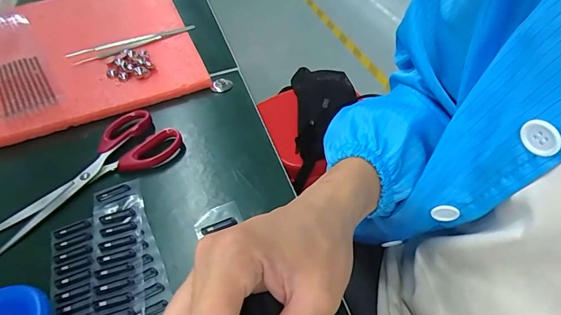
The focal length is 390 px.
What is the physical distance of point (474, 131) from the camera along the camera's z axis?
0.782 feet

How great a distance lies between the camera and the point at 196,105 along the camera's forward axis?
422 mm

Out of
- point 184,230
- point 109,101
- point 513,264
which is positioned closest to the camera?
point 513,264

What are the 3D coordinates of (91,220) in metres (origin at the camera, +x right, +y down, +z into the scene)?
(-0.152, 0.051, 0.318)

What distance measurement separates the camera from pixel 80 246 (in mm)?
301

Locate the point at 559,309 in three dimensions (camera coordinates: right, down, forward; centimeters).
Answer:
(15.5, 8.5, 21.0)

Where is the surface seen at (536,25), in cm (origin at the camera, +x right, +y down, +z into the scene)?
(12.4, -6.4, 18.7)

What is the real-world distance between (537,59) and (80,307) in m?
0.311

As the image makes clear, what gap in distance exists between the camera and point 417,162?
0.292 m

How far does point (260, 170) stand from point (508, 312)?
8.26 inches

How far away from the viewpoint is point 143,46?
1.609ft

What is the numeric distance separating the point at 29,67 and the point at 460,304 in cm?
52.5

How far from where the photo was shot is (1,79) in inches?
18.30

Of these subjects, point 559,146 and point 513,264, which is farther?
point 513,264

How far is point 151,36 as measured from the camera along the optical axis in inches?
19.54

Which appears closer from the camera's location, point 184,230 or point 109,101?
point 184,230

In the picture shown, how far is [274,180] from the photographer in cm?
33.1

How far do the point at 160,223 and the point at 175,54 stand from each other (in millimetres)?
240

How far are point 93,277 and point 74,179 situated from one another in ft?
0.352

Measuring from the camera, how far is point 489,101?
22.3 cm

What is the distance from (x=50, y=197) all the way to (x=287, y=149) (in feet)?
1.655

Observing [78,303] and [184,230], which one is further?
[184,230]

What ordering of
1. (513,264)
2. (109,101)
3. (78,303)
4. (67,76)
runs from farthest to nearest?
(67,76), (109,101), (78,303), (513,264)
